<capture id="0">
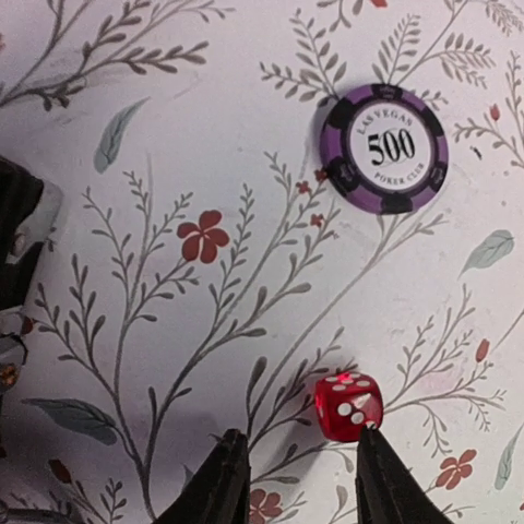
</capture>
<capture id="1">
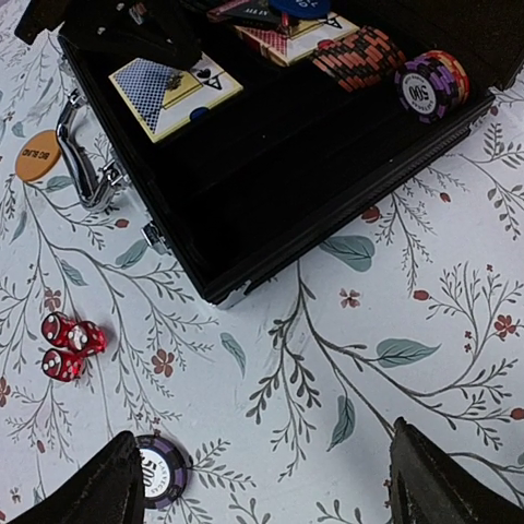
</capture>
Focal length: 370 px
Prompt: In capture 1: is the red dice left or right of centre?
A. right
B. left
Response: B. left

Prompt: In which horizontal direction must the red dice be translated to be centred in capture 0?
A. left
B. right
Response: A. left

